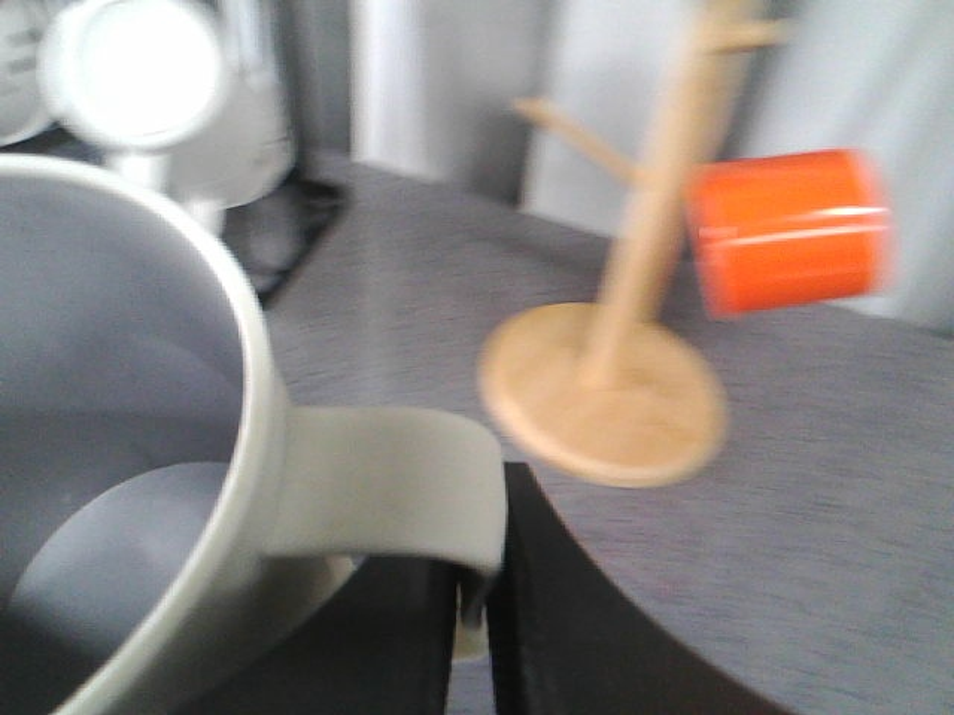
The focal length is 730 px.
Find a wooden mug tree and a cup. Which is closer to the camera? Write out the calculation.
Wooden mug tree: at (601, 391), depth ≈ 41.8 cm
Cup: at (790, 231), depth ≈ 31.6 cm
Compare the depths: 31.6 < 41.8
Closer: cup
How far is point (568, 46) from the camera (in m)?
0.494
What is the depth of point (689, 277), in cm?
52.7
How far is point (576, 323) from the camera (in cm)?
45.5
